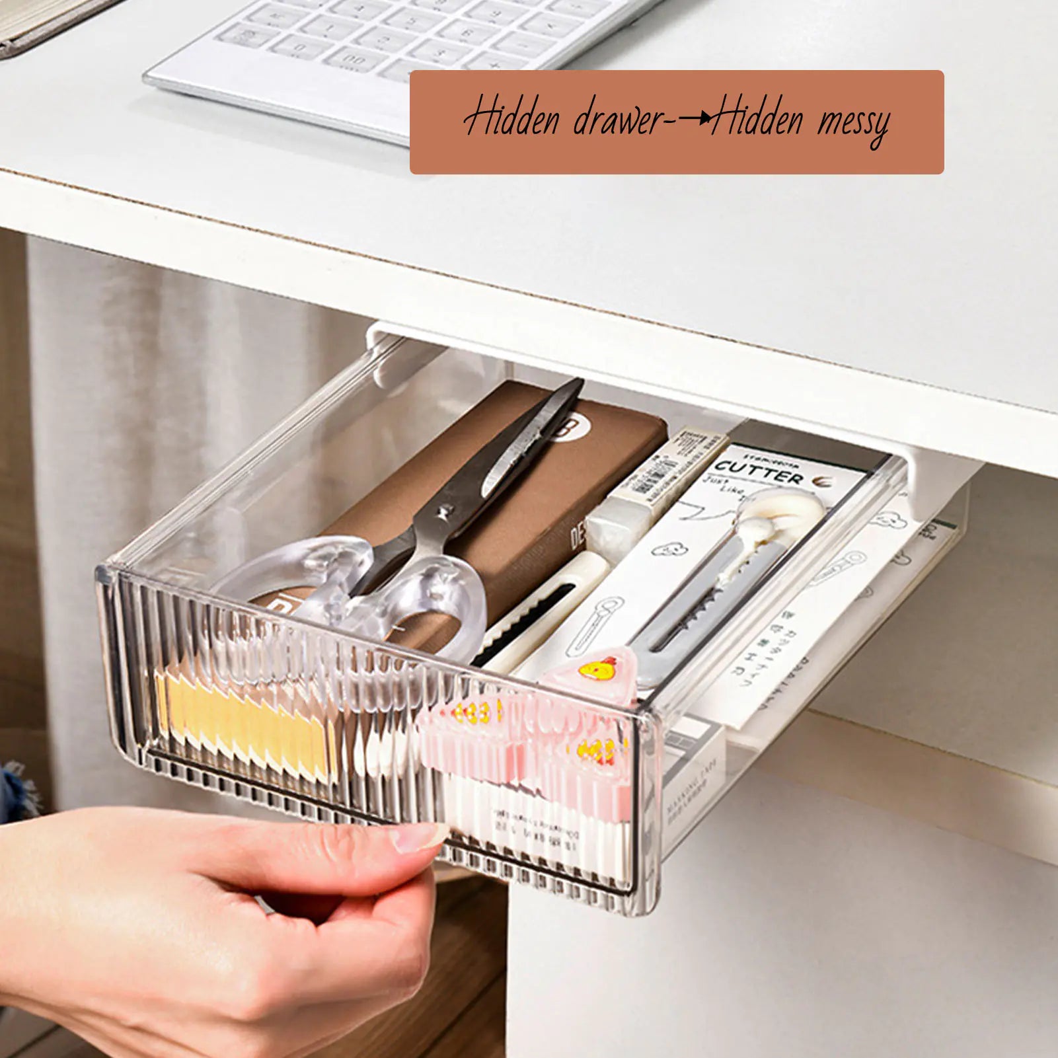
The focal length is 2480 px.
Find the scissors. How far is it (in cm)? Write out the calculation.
Position in the image: (412, 554)
Edges: (301, 617), (583, 382)
Span in the image = √((583 - 301)² + (617 - 382)²) = 367 px
Physical span ≈ 13.2 cm
Depth = focal length × physical span / span in the image = 2480 × 13.2 / 367 = 89.2 cm
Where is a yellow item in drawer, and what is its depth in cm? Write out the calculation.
Position in the image: (248, 726)
Edges: (158, 698), (336, 753)
Span in the image = √((336 - 158)² + (753 - 698)²) = 186 px
Physical span ≈ 6.5 cm
Depth = focal length × physical span / span in the image = 2480 × 6.5 / 186 = 86.7 cm
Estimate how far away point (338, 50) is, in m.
0.960
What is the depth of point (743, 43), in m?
0.999
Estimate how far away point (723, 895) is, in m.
1.153
